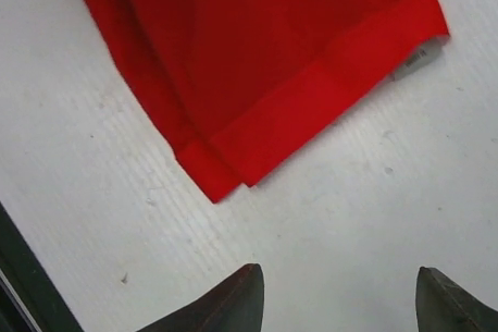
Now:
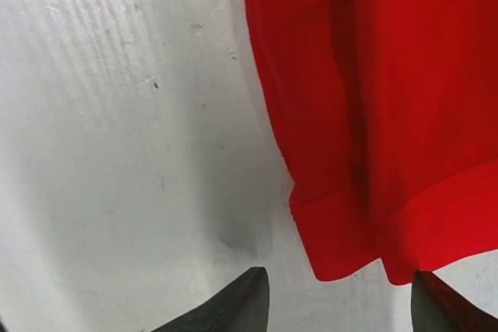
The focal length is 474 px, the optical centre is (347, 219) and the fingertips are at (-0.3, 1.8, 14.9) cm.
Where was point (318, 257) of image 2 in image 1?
[205, 187]
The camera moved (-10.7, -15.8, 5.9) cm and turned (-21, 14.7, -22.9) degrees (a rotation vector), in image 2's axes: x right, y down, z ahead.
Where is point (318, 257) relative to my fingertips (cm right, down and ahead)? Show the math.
Match in image 1: (205, 187)
Lens distortion: small
Corrected for the turn = (205, 187) rotated by (21, -14.7, 22.9) degrees = (102, -112)
Disparity in y = -112 - 257 = -369 px
Pixels from centre = -112 - 219 = -331 px
Depth = (focal length * move down - pixels from centre * move ahead) / disparity = (474 * (-15.8) - (-331) * 5.9) / (-369) = (-7489.2 - (-1952.9)) / (-369) = -5536.3 / (-369) = 15.0 cm
Right of the camera = (x - centre x) * depth / focal length = (318 - 347) * 15.0 / 474 = -0.9 cm
Down from the camera = (y - centre y) * depth / focal length = (257 - 219) * 15.0 / 474 = 1.2 cm
From the fingertips = (right, down, depth) - fingertips = (-0.9, 1.2, 15.0) - (-0.3, 1.8, 14.9) = (-0.6, -0.6, 0.1) cm
Between the fingers? maybe
